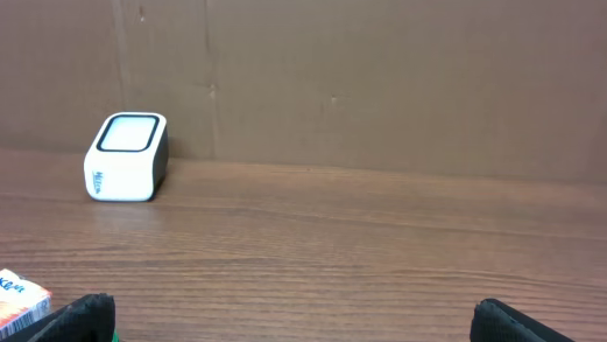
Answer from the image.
Query: Report the depth value at the point at <581, 195>. [mm] Just the number.
Result: 586
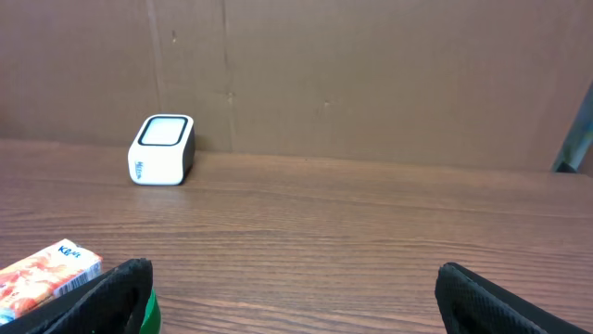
Query: Report the depth value at the point at <391, 17>. [mm] Just the number.
Result: 512
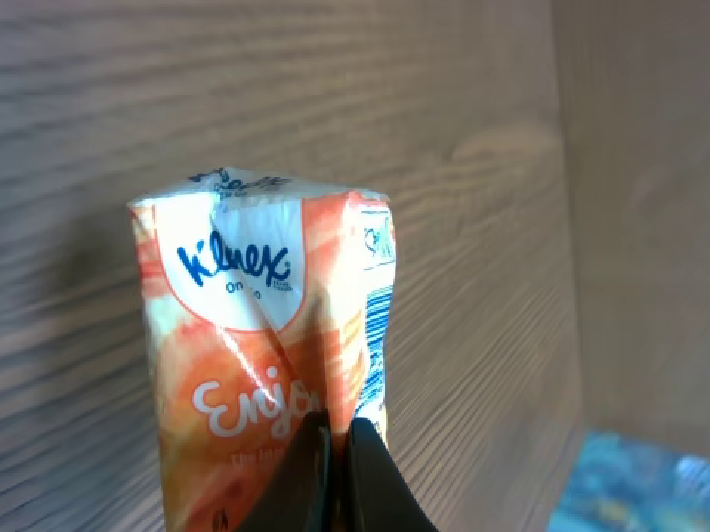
Query: Report the depth value at the point at <210, 430>. [mm] Just the number.
Result: 91
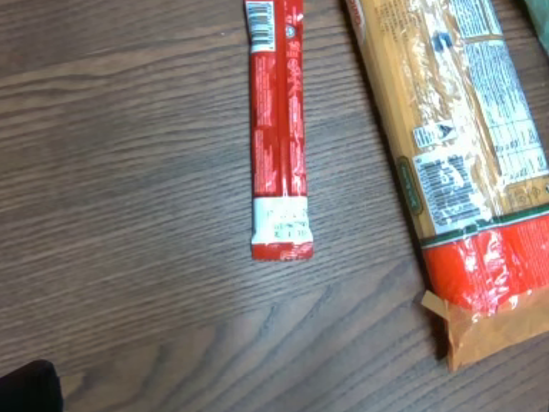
Query: Report the depth value at the point at <190, 239>. [mm] Just the number.
Result: 254
